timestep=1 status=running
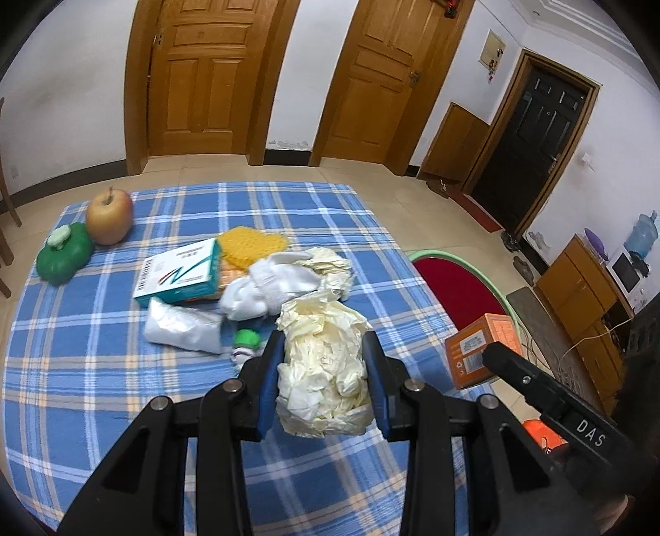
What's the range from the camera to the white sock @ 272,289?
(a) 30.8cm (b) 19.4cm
b
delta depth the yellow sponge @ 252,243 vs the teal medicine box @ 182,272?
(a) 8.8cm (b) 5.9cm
b
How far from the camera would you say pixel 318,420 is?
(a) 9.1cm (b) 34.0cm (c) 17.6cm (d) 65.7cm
a
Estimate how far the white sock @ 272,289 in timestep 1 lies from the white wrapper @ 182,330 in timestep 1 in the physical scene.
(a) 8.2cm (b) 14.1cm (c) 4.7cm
a
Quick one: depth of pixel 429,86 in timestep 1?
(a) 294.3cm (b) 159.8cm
b
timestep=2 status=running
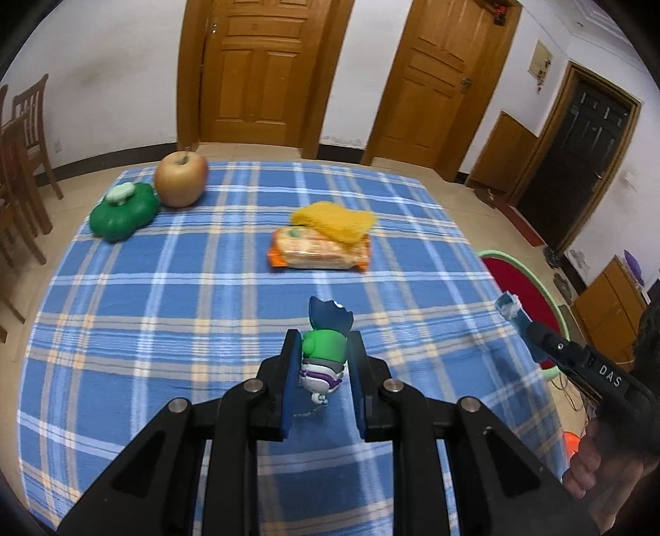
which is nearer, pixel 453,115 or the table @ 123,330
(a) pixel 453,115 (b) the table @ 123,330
b
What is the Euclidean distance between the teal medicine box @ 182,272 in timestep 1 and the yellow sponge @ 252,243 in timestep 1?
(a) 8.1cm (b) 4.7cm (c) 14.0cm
a
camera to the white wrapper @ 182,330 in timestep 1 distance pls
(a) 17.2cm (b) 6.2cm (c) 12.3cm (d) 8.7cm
a
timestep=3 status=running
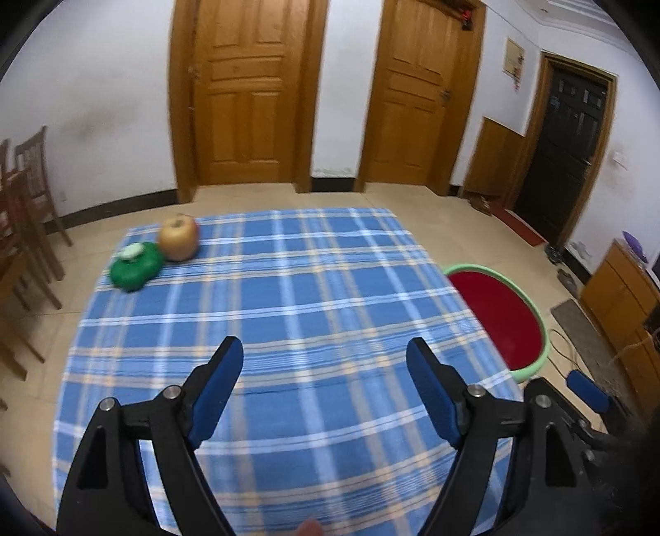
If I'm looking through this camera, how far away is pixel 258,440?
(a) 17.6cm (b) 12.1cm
a
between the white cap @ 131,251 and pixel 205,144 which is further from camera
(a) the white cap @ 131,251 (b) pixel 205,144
b
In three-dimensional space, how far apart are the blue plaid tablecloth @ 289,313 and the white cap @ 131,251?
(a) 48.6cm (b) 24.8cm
b
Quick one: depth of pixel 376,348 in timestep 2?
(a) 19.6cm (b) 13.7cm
a
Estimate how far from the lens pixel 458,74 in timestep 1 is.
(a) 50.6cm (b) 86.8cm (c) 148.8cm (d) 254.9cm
c
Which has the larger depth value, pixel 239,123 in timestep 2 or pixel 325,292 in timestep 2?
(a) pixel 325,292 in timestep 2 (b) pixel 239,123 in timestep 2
b
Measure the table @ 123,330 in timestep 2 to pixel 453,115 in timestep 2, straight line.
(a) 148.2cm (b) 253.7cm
b
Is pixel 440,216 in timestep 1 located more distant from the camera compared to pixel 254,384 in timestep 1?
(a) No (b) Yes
b
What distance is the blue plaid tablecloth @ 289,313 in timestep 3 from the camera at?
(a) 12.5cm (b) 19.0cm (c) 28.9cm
c
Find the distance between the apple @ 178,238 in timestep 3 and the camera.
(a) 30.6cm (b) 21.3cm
a
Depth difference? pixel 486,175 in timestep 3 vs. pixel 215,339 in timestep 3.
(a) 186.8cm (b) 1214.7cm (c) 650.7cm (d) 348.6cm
a
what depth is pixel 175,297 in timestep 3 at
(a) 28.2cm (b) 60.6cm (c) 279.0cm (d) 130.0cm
a
